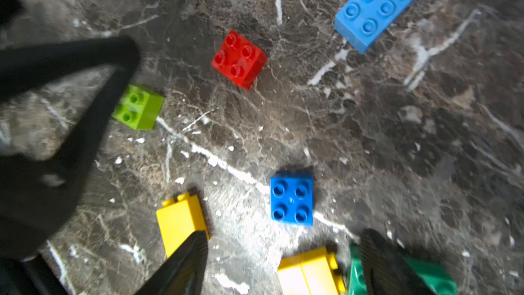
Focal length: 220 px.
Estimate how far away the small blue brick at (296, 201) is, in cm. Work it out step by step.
Real span ~ 3.1 cm
Endpoints: (270, 201), (312, 201)
Span in pixels = 312 - 270 = 42 px
Distance from the camera = focal length * real span / span in pixels = 220 * 3.1 / 42 = 16.2 cm
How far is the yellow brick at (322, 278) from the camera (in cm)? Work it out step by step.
Real span ~ 2.2 cm
Endpoints: (307, 284), (335, 274)
Span in pixels = sqrt((335 - 307)**2 + (284 - 274)**2) = 30 px
Distance from the camera = focal length * real span / span in pixels = 220 * 2.2 / 30 = 16.1 cm
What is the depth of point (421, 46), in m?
0.163
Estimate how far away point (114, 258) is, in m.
0.209
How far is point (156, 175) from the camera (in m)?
0.203
